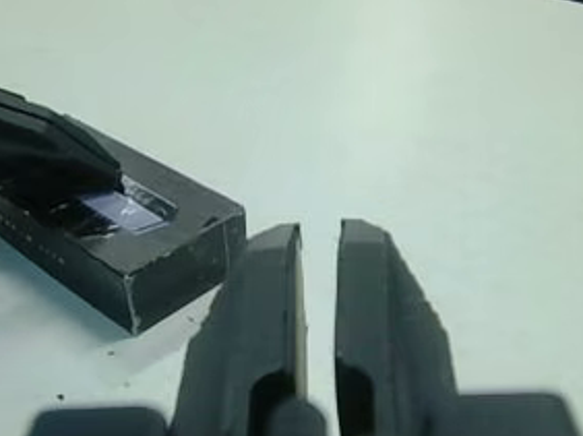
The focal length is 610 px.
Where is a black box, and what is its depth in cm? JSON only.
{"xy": [145, 248], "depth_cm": 20.2}
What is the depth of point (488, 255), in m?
0.253
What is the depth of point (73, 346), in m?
0.196
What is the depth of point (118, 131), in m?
0.323
